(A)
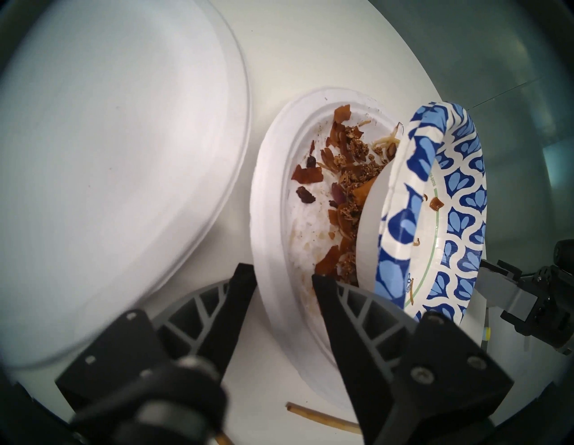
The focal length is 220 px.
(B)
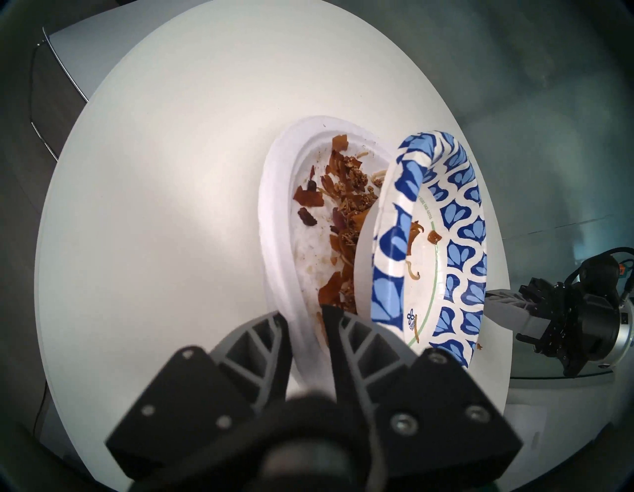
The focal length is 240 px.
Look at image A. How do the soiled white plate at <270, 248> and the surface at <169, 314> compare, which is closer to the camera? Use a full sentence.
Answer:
Out of the soiled white plate at <270, 248> and the surface at <169, 314>, closest to the camera is the surface at <169, 314>.
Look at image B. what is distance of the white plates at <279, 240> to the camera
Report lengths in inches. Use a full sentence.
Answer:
The distance between the lens and the white plates at <279, 240> is 4.5 inches.
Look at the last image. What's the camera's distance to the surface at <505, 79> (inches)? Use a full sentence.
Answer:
From the lens, the surface at <505, 79> is about 21.2 inches away.
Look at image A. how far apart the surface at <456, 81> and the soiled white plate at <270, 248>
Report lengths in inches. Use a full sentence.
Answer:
The real-world distance between the surface at <456, 81> and the soiled white plate at <270, 248> is approximately 31.1 inches.
